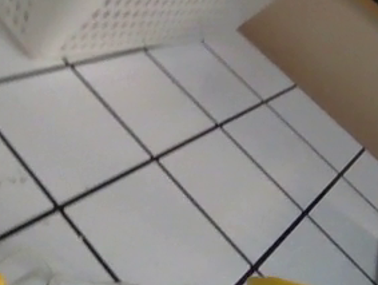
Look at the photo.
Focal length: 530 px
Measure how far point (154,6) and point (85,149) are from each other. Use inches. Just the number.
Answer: 4.8
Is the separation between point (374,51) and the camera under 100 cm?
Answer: yes
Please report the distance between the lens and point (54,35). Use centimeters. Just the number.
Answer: 35.6
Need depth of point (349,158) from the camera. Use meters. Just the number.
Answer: 0.568
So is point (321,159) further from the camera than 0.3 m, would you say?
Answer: yes
